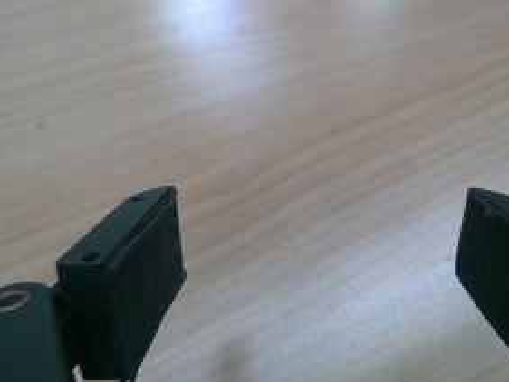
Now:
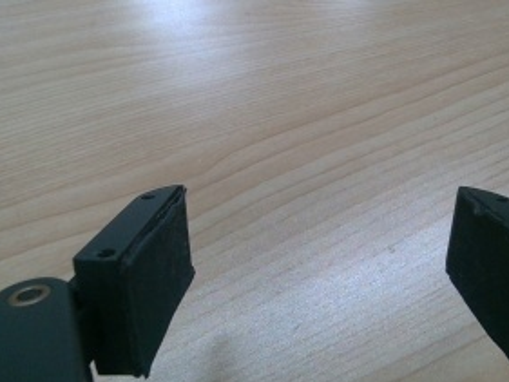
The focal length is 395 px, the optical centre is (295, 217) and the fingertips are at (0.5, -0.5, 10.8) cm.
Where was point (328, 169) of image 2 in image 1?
[377, 175]
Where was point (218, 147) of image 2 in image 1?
[261, 157]
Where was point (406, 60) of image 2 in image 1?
[451, 56]
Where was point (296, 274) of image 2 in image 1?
[347, 287]
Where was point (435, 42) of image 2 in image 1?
[481, 35]
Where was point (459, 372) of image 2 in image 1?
out of view
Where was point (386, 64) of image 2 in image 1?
[429, 62]
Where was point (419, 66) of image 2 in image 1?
[465, 61]
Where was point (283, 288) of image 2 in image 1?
[335, 303]
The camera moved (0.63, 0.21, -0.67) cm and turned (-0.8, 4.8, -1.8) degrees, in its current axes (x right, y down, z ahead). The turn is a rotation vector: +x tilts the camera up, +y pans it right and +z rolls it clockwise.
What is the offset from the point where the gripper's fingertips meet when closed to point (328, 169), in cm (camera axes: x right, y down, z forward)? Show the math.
Same point in image 1: (377, 175)
Lens distortion: small
Corrected for the turn = (377, 175) rotated by (0.8, -4.8, 1.8) degrees = (344, 172)
Shift in x = 344 - 328 = 16 px
Pixels from centre = 344 - 295 = 49 px
Depth = (focal length × move right - pixels from centre × move ahead) / shift = (395 × 0.63 - 49 × (-0.67)) / 16 = (248.85 - (-32.83)) / 16 = 281.68 / 16 = 17.6 cm
Right of the camera = (x - centre x) × depth / focal length = (328 - 295) × 17.6 / 395 = 1.5 cm
Down from the camera = (y - centre y) × depth / focal length = (169 - 217) × 17.6 / 395 = -2.1 cm
Offset = (right, down, depth) - fingertips = (1.5, -2.1, 17.6) - (0.5, -0.5, 10.8) = (1.0, -1.6, 6.8) cm
Between the fingers? no
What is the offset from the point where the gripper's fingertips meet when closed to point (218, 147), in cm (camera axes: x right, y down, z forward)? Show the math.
Same point in image 1: (261, 157)
Lens distortion: small, but the point shifts too little to triangulate reliably
Estimated depth ≈ 18.3 cm
Right of the camera = (x - centre x) × depth / focal length = (218 - 295) × 18.3 / 395 = -3.6 cm
Down from the camera = (y - centre y) × depth / focal length = (147 - 217) × 18.3 / 395 = -3.2 cm
Offset = (right, down, depth) - fingertips = (-3.6, -3.2, 18.3) - (0.5, -0.5, 10.8) = (-4.1, -2.7, 7.5) cm
Between the fingers? no
